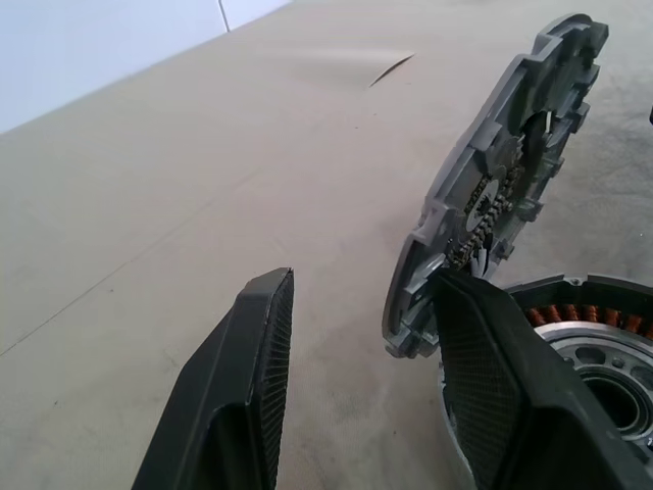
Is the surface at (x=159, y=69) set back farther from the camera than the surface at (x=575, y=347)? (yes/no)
yes
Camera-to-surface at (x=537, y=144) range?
In camera coordinates, the surface at (x=537, y=144) has a depth of 11.1 centimeters.
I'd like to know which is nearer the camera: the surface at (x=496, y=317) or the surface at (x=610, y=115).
Between the surface at (x=496, y=317) and the surface at (x=610, y=115), the one closer to the camera is the surface at (x=496, y=317).
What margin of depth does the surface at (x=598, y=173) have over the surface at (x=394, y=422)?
The camera's distance to the surface at (x=598, y=173) is greater than its distance to the surface at (x=394, y=422) by 8.7 centimeters.
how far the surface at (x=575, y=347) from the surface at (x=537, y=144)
A string stretched from the surface at (x=575, y=347) to the surface at (x=537, y=144) would measure 6.9 centimeters.
